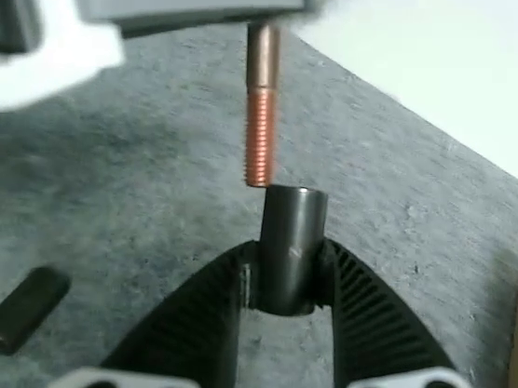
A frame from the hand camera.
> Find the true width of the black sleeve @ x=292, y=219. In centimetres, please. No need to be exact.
I'd say 2 cm.
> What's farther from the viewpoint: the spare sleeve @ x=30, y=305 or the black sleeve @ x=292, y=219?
The spare sleeve is the farther one.
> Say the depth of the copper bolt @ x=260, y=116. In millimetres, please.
About 127 mm from the camera.
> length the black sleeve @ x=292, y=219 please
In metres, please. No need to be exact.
It measures roughly 0.04 m.
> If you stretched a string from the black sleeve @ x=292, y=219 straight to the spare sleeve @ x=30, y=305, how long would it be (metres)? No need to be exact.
Around 0.14 m, point to point.
